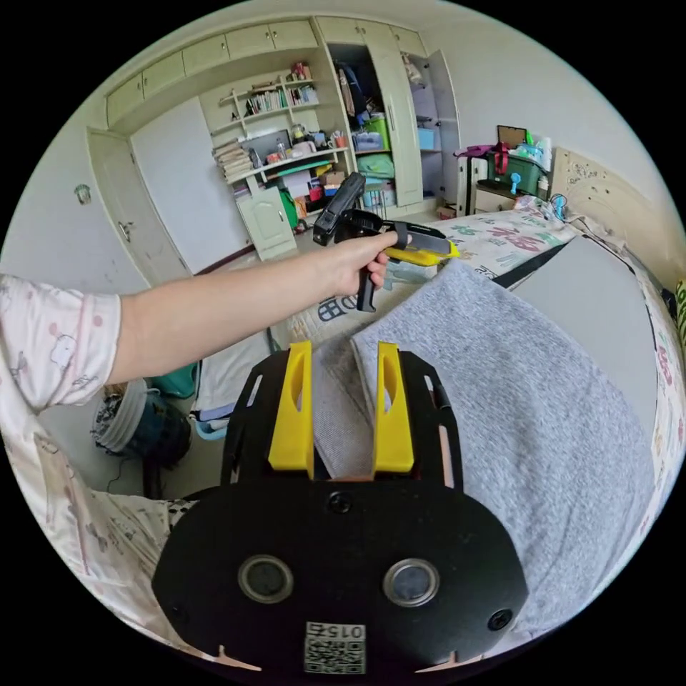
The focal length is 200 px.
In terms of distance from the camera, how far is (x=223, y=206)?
225.7 cm

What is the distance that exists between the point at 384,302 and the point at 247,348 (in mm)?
539

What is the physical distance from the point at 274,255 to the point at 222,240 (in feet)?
3.409

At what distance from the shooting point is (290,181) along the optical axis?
2.171 m

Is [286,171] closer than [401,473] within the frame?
No

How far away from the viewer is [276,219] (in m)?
2.316

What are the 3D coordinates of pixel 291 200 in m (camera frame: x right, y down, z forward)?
(-0.730, -2.084, 2.319)

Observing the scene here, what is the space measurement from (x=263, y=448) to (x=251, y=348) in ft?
2.368

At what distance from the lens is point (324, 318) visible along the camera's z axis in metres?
0.483

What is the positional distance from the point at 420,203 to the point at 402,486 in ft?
12.018

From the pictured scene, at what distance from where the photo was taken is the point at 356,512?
0.139ft

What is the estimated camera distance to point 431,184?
97.81 inches

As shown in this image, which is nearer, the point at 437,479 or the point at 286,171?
the point at 437,479

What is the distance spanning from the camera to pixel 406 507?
0.141 ft

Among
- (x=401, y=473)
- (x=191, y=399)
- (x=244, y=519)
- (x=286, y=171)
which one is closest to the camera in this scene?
(x=244, y=519)

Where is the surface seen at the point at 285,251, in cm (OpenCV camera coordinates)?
(-85.6, -144.9, 270.9)

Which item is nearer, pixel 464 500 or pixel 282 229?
pixel 464 500

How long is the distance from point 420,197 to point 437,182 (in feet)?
1.582

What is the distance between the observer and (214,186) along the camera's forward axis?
1.973 m

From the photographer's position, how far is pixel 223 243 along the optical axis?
2708 mm

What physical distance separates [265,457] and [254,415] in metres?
0.020

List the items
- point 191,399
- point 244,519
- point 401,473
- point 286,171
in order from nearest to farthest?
point 244,519 < point 401,473 < point 191,399 < point 286,171

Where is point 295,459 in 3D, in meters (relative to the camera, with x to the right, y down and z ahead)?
(-0.016, 0.037, 0.061)
